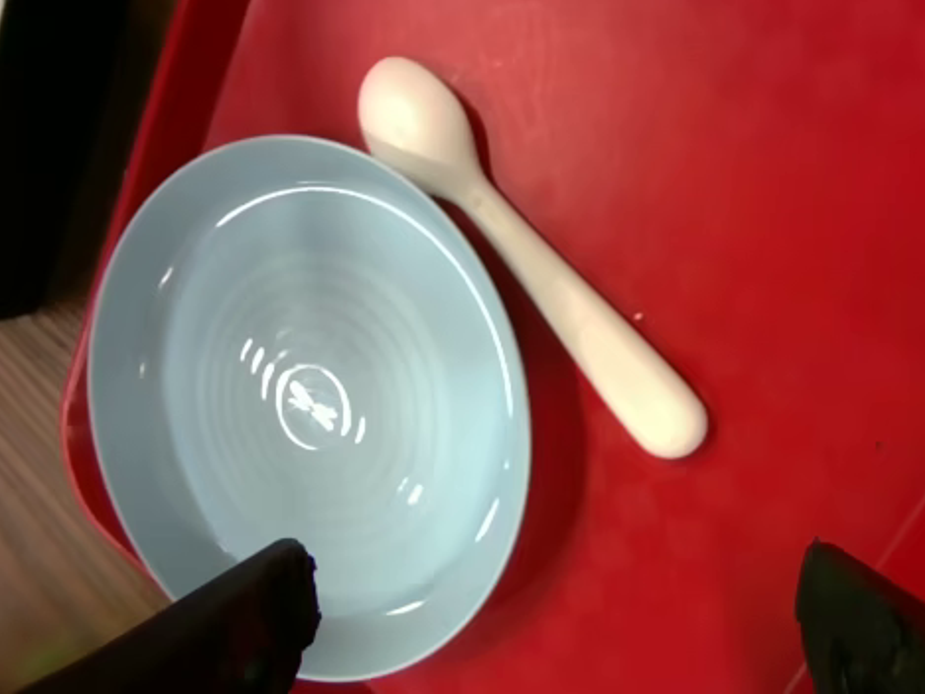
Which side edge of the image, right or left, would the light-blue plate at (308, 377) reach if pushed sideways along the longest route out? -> right
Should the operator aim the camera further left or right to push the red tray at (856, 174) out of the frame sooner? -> left
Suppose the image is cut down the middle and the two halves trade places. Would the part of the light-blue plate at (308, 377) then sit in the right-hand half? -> yes
